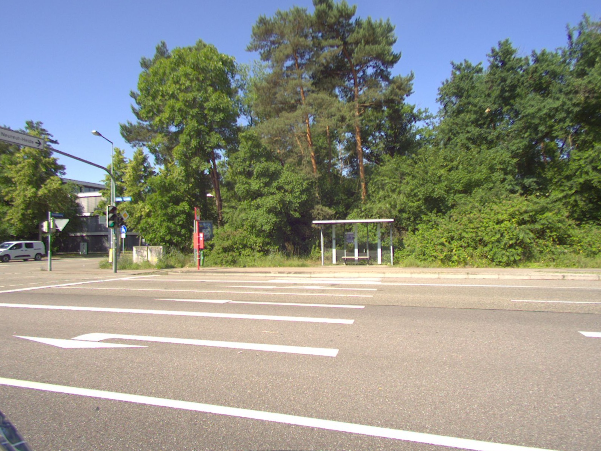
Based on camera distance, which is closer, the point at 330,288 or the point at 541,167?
the point at 330,288

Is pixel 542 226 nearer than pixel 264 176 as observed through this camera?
Yes

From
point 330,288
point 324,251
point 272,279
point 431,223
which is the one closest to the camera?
point 330,288

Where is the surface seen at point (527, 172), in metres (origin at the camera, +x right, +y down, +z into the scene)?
(15.47, -3.53, 26.17)

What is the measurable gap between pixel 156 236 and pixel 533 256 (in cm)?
2148

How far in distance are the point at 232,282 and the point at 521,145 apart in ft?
63.6

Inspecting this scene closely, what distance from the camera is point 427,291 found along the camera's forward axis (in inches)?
392

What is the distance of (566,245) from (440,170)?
25.3 feet

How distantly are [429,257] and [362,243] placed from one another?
4653 mm

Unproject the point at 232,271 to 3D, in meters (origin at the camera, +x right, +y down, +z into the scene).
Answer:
(-3.30, 2.14, 17.98)

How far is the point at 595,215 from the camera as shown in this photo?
916 inches

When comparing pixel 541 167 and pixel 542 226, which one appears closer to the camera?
pixel 542 226

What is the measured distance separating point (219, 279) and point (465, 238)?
12.2 metres

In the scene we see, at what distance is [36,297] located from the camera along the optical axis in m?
9.55

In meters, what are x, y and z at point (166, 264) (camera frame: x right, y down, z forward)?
(-8.29, 2.32, 22.80)

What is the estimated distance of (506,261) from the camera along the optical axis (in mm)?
17446

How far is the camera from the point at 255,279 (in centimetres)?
1475

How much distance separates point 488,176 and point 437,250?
541 cm

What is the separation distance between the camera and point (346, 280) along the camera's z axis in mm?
13578

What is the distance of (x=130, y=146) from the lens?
31.3 m

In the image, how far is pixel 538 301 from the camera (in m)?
7.92

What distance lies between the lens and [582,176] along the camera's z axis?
71.0 feet

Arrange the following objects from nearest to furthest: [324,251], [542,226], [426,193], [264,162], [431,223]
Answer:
[542,226] < [426,193] < [264,162] < [431,223] < [324,251]
